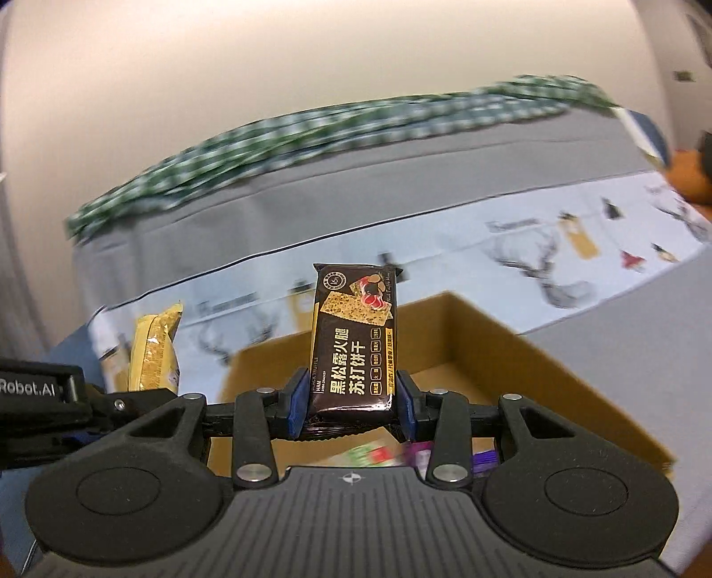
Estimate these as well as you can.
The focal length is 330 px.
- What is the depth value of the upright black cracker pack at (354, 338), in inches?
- About 5.7 in from the camera.
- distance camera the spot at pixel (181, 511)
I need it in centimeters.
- I'd say 4.2 cm.
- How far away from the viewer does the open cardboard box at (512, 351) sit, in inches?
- Close to 11.1 in.
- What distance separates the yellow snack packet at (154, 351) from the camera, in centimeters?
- The camera is 14.8 cm from the yellow snack packet at (154, 351).
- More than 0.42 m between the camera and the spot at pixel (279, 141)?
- Yes
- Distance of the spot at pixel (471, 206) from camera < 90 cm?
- Yes
